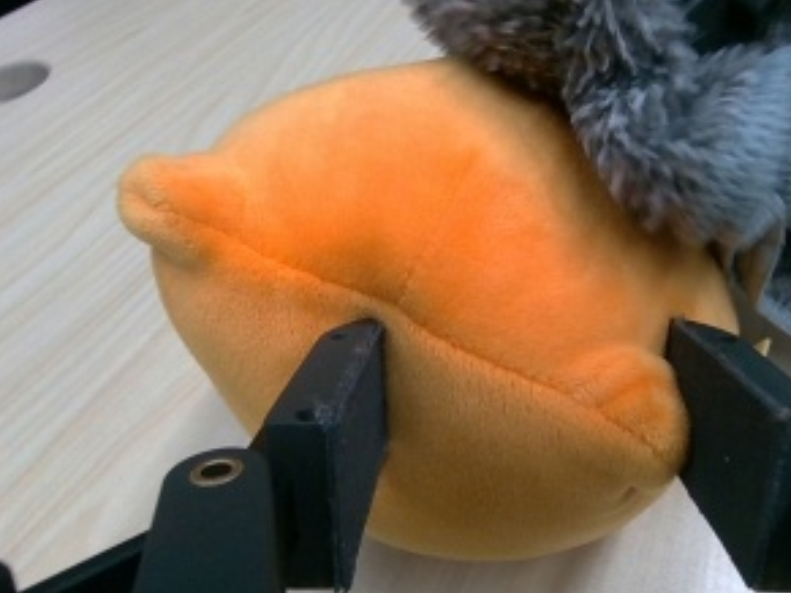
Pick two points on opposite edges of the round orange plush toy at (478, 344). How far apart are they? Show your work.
Real size ≈ 9.8 cm
Endpoints: (239, 122), (652, 505)
Apparent size = sqrt((652 - 239)^2 + (505 - 122)^2) = 563 px
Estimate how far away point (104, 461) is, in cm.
18.7
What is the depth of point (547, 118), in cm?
9.9
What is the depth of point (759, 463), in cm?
7.4
